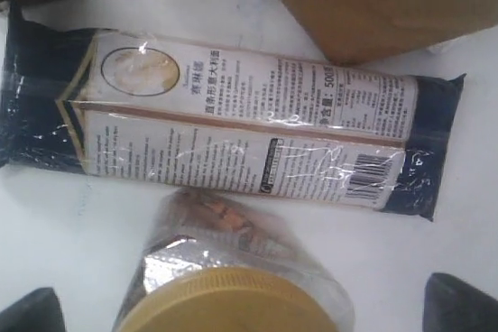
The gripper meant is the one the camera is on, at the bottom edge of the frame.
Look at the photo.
gripper axis vs the long dark-blue packet near (219, 122): inside 5.1 cm? Return a boolean.
Answer:
true
Moving forward 20 cm along where it's aimed, does the hand stay short of the long dark-blue packet near (219, 122)? Return a boolean.
Answer:
false
